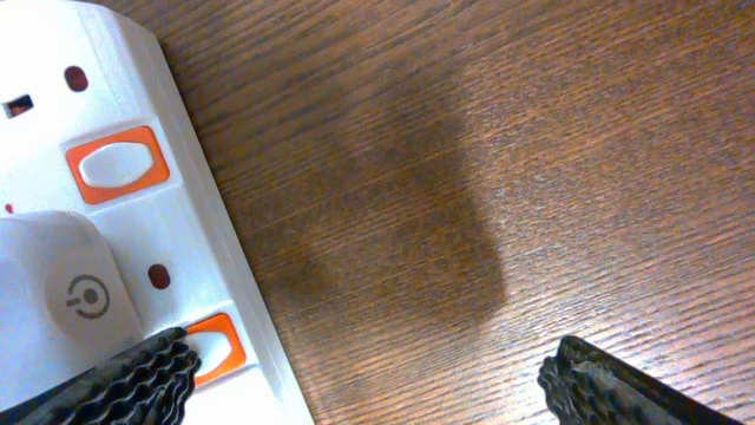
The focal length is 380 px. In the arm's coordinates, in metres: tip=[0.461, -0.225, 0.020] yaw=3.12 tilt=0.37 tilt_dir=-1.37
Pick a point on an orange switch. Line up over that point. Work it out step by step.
Orange switch: pixel (214, 341)
Where the gripper would land: (380, 315)
Gap right in the image ≈ -0.044 m
Gap up in the image ≈ -0.001 m
Image right, in the arm's axes = (cos(yaw), sin(yaw)) = (cos(3.12), sin(3.12)) = (-1.000, 0.022)
Image up, in the arm's axes = (-sin(yaw), cos(yaw)) = (-0.022, -1.000)
Move = gap right × image right + gap up × image up = -0.044 × (-1.000, 0.022) + (-0.001) × (-0.022, -1.000) = (0.044, 0.000) m
New position = tip + move = (0.461, -0.225) + (0.044, 0.000) = (0.505, -0.225) m
Distance to move = √(0.044² + 0.000²) = 0.044 m
Lined up before the move (within 0.02 m)? 0.044 ≥ 0.02, so no
